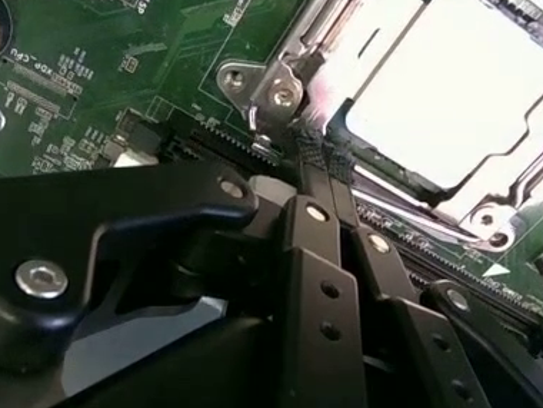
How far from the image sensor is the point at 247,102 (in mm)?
152

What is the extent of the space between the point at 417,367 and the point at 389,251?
4.2cm

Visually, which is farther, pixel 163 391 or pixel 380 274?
pixel 380 274

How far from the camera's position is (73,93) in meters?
0.153

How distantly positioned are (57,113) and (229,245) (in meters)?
0.078

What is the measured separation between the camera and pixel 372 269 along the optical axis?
112 mm

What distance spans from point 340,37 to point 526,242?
0.293 ft

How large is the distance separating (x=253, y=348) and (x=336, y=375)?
0.58 inches

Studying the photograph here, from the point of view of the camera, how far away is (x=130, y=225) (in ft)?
0.295

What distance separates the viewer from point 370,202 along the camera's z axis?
0.167 metres

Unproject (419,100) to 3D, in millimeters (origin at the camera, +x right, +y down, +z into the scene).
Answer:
(37, -26, 143)

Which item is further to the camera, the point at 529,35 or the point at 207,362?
the point at 529,35

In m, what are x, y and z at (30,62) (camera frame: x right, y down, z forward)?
(-0.063, -0.037, 0.149)

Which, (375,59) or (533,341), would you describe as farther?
(533,341)

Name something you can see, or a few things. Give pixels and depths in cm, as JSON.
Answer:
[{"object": "silvery cpu cover", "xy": [346, 15], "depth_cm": 13.5}]

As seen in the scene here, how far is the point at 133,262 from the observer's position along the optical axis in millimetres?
96

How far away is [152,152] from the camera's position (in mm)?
143

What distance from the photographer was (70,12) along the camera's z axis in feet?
0.466
